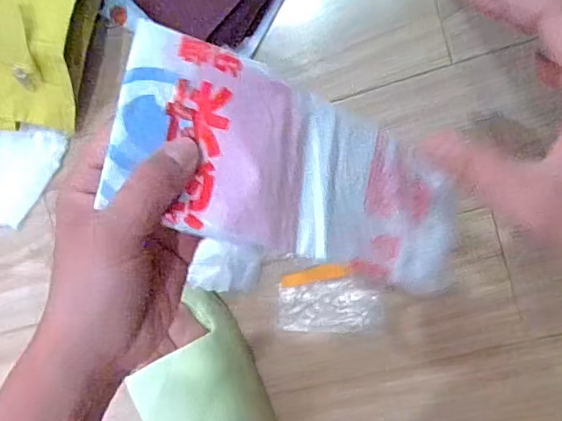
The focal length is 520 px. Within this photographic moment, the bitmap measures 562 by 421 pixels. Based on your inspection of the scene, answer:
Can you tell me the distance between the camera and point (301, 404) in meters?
0.502

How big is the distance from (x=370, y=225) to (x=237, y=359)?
8.53 inches

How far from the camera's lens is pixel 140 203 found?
0.241 meters

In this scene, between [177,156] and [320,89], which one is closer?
[177,156]

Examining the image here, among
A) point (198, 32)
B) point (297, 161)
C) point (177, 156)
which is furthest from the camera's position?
point (198, 32)

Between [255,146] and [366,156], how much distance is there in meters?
0.078

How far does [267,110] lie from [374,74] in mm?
197

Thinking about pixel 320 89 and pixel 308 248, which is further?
pixel 320 89

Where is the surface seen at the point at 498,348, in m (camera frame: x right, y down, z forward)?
(0.195, 0.124, 0.466)

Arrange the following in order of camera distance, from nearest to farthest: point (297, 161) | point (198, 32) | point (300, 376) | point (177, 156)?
point (177, 156)
point (297, 161)
point (198, 32)
point (300, 376)

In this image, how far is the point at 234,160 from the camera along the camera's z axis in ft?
0.880

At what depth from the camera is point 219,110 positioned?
10.44 inches

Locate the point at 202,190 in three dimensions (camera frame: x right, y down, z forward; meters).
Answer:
(-0.040, -0.010, 0.263)

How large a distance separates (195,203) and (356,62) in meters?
0.247

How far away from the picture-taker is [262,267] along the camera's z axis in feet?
1.556

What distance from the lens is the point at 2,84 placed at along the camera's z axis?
1.449 feet

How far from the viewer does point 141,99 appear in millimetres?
255

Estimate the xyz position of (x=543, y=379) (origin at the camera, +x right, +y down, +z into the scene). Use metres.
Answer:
(0.231, 0.149, 0.458)

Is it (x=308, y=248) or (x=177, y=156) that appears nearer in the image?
(x=177, y=156)

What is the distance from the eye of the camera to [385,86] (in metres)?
0.437

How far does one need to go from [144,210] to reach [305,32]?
27.1 centimetres

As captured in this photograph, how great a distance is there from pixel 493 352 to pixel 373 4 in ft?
1.064

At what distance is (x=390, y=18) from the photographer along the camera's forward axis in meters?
0.441
